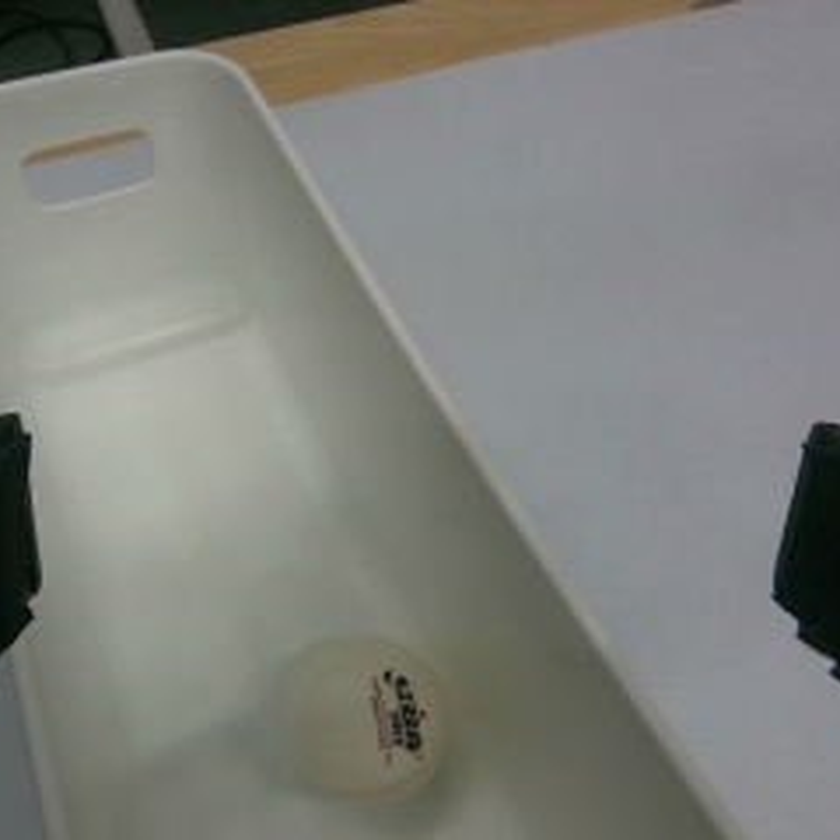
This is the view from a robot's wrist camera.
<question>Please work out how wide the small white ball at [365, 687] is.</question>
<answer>About 4.2 cm.</answer>
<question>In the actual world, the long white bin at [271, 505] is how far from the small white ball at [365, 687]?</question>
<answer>About 6.5 cm.</answer>
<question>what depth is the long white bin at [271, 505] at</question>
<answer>About 24.9 cm.</answer>
